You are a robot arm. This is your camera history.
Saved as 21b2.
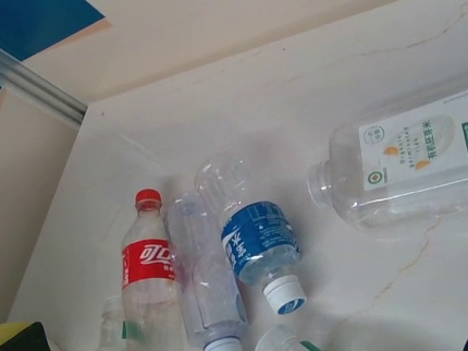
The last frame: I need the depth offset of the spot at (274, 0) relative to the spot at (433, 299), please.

19.3 centimeters

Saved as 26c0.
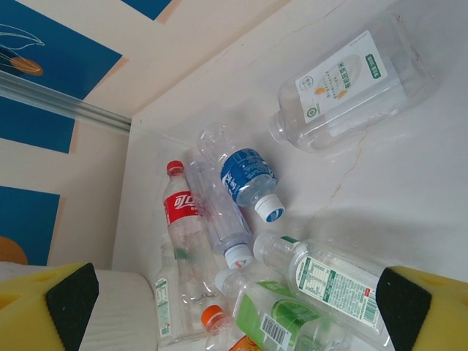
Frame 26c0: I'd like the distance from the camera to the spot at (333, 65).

29.3 centimeters

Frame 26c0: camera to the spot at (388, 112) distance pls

28.2 centimeters

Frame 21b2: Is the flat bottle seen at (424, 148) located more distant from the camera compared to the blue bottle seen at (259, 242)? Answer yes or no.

No

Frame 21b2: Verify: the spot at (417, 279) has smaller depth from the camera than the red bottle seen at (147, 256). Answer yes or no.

Yes

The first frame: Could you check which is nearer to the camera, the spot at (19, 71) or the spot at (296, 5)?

The spot at (296, 5)

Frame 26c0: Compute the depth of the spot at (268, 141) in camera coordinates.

40.6 centimeters

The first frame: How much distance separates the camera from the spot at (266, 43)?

55.7 centimeters

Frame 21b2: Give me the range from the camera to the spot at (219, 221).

39.8 centimeters

